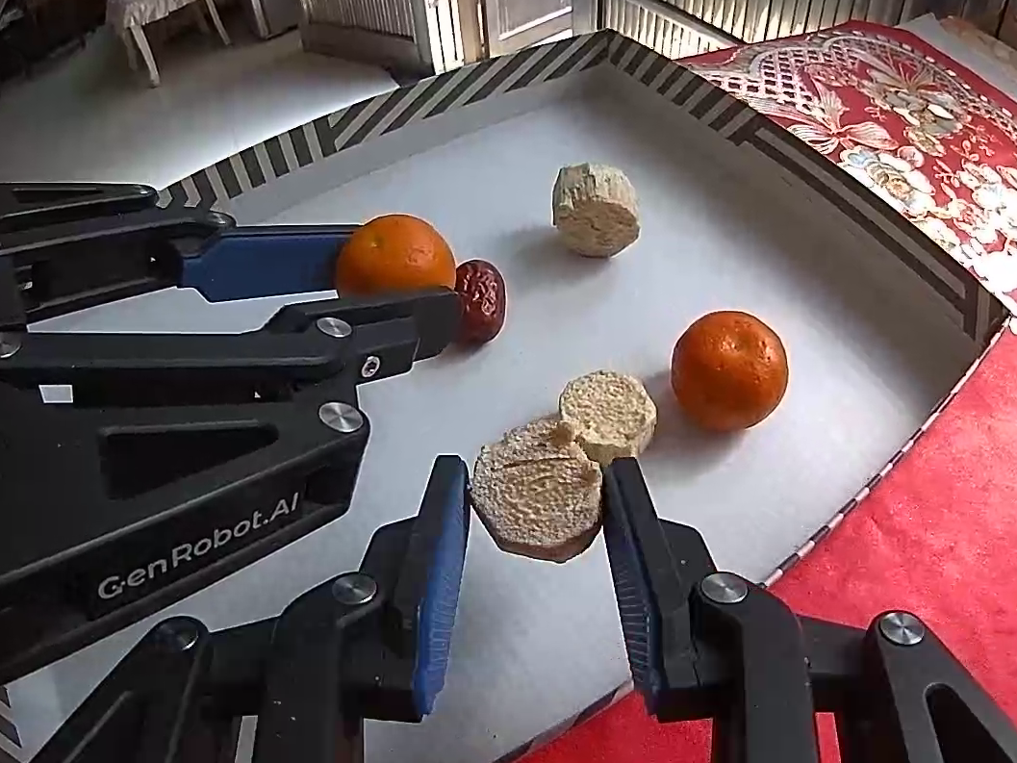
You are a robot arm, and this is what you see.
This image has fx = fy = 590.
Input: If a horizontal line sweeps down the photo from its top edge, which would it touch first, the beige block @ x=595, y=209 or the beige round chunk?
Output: The beige block.
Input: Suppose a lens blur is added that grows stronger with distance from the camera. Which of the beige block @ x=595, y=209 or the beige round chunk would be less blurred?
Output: The beige round chunk.
